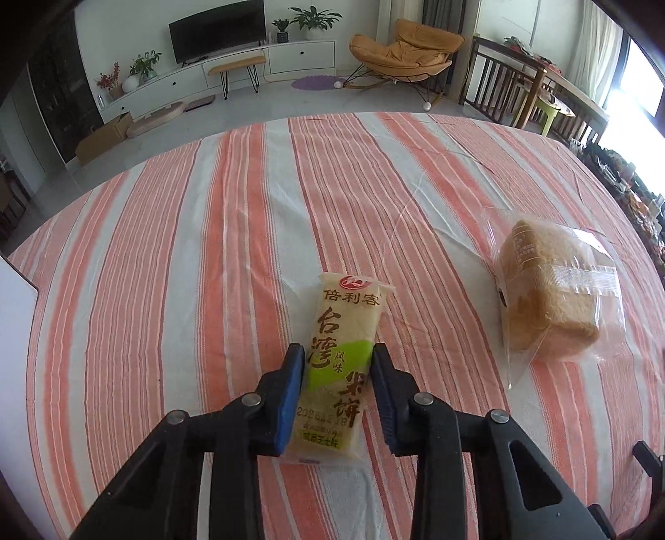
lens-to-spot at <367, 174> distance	20 cm
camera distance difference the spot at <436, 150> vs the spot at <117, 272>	8 cm
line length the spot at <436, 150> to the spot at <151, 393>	32 cm
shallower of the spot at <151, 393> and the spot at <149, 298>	the spot at <151, 393>
